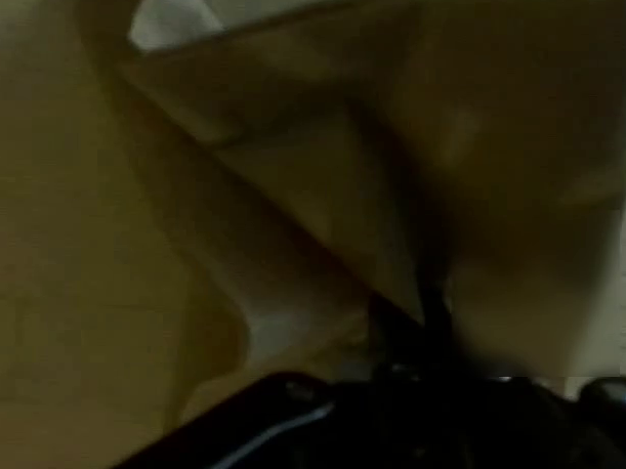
distance from camera to pixel [326, 27] (mm) = 139
pixel [58, 78] distance from viewpoint (mm) = 143
pixel [255, 333] depth (mm) = 162
